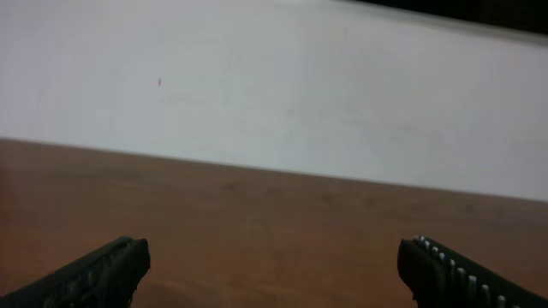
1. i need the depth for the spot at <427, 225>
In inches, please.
I'd estimate 22 in.
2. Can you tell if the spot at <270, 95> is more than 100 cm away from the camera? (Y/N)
N
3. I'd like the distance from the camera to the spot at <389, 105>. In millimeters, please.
The depth is 620 mm.
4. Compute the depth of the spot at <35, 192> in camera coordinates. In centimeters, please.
The camera is 45 cm from the spot at <35, 192>.
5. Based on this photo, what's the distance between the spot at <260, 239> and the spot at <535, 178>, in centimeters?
Roughly 77 cm in a straight line.
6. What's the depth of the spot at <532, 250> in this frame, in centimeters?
I'd say 53 cm.
